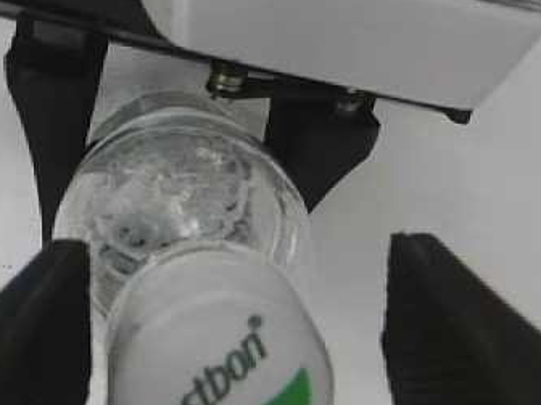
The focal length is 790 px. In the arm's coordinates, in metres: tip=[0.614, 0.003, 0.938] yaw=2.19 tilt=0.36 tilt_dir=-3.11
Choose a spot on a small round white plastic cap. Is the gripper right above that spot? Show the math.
Small round white plastic cap: at (221, 378)
Spot straight below the gripper: (244, 298)
Gap right in the picture ~ -0.006 m
Gap up in the picture ~ -0.008 m
Picture right, in the arm's axes = (cos(yaw), sin(yaw)) = (cos(2.19), sin(2.19)) = (-0.580, 0.814)
Picture up, in the arm's axes = (-sin(yaw), cos(yaw)) = (-0.814, -0.580)
Move = gap right * picture right + gap up * picture up = -0.006 * (-0.580, 0.814) + (-0.008) * (-0.814, -0.580) = (0.010, 0.000) m
Goal = tip + move = (0.614, 0.003) + (0.010, 0.000) = (0.624, 0.003) m
Length of the move = sqrt(0.010**2 + 0.000**2) = 0.010 m
Lined up (within 0.02 m)? 0.010 < 0.02, so yes
